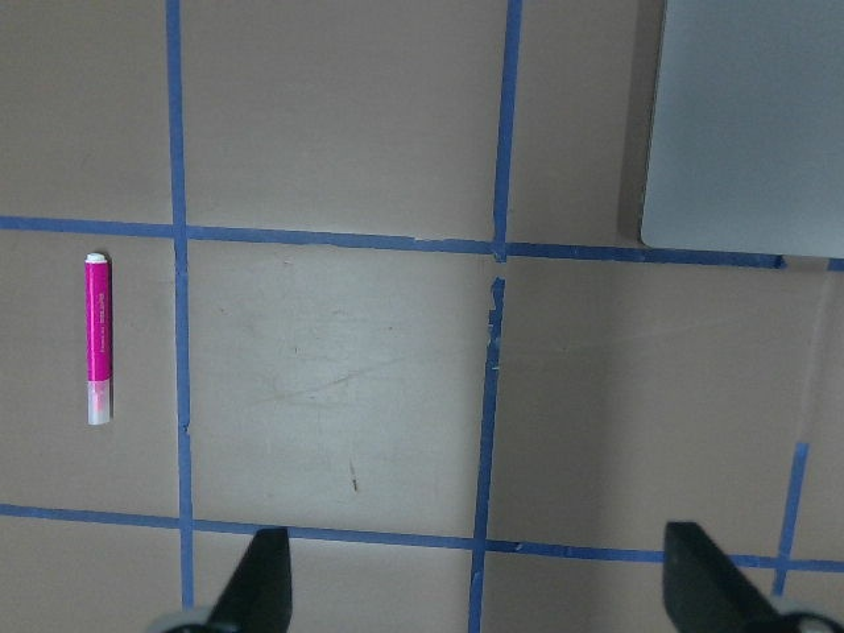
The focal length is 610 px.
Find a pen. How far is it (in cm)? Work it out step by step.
Pixel: (98, 339)
Edges: (97, 252), (101, 423)
Span in pixels = √((101 - 97)² + (423 - 252)²) = 171 px
Actual span ≈ 13.8 cm
Depth = focal length · actual span / span in pixels = 610 · 13.8 / 171 = 49.2 cm
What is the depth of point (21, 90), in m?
0.448
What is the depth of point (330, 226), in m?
0.456
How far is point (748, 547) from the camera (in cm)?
48.8
